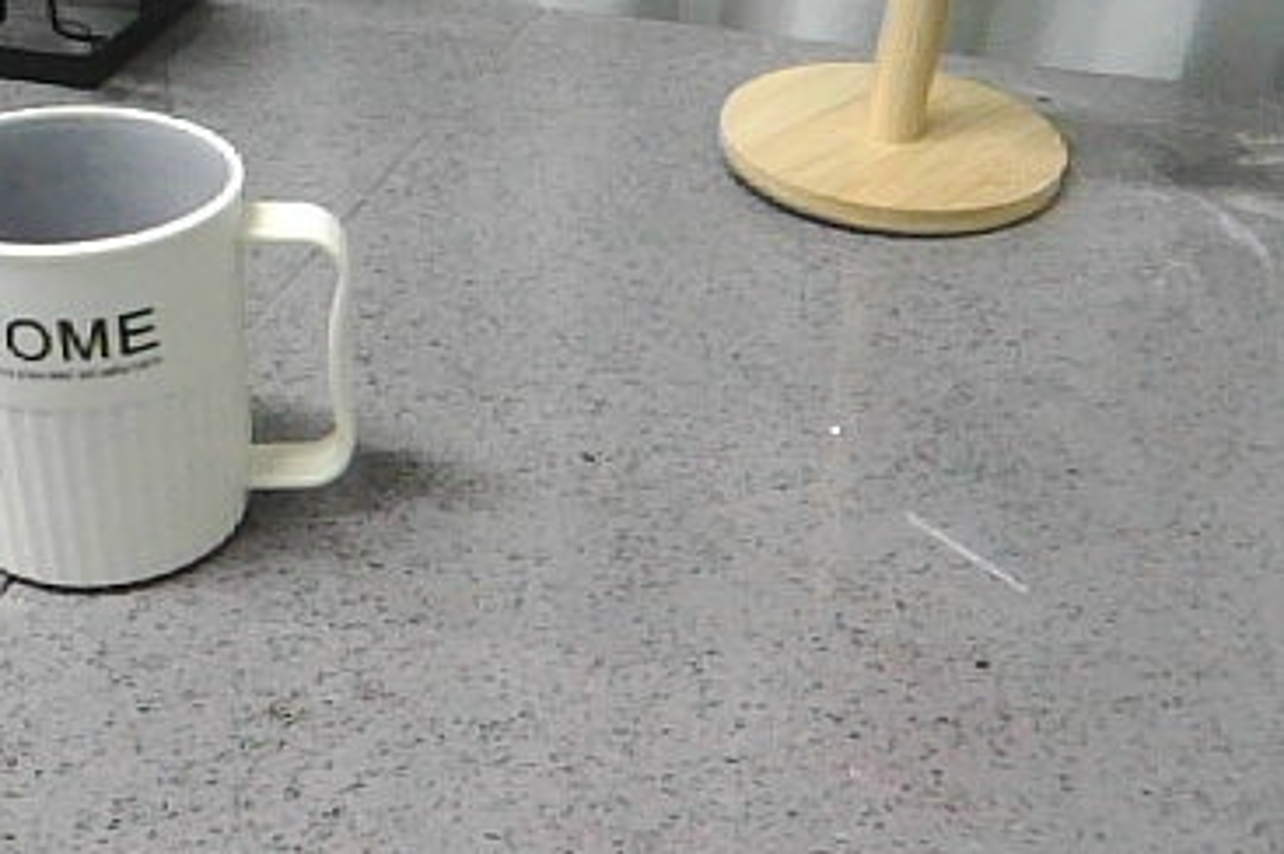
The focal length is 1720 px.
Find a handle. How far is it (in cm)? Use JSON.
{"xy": [274, 222], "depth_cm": 41.3}
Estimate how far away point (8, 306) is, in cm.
38.0
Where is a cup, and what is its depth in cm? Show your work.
Pixel: (148, 456)
Opposite edges: (86, 108), (193, 557)
Size in pixels = sqrt((193 - 86)**2 + (557 - 108)**2) = 462 px
True size ~ 11.5 cm
Depth = focal length * true size / size in pixels = 1720 * 11.5 / 462 = 42.8 cm
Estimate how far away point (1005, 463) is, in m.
0.49
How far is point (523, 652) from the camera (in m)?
0.41
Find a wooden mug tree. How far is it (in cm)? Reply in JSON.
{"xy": [872, 145], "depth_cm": 63.1}
